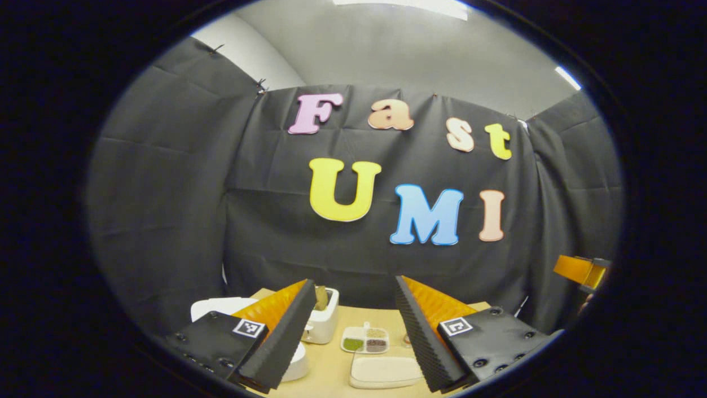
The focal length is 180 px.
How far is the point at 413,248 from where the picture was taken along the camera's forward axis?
811mm

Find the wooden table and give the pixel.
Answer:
(332, 367)

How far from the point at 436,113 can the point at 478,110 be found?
363mm

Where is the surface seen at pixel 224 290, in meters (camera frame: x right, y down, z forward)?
(-0.833, 0.657, 0.786)

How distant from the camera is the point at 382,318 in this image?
24.89 inches

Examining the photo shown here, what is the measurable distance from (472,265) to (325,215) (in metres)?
0.84

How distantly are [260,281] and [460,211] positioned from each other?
46.45 inches

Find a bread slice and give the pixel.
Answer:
(320, 297)

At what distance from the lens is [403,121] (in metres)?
0.89

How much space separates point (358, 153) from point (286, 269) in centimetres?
79.7

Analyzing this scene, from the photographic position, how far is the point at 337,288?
33.24 inches

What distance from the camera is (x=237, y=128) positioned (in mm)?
882

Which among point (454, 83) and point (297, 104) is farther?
point (454, 83)

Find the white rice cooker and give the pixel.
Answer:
(216, 306)

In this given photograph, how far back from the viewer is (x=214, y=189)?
0.79m

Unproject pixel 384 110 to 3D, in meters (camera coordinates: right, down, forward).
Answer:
(0.177, -0.578, 0.907)

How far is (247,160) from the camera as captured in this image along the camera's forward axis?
3.008 feet

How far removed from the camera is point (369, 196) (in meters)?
0.87

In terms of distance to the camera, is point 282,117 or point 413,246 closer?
point 413,246

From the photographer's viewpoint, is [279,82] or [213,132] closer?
[213,132]

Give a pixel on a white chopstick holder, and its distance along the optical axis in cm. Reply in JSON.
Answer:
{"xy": [324, 322], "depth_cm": 42.5}
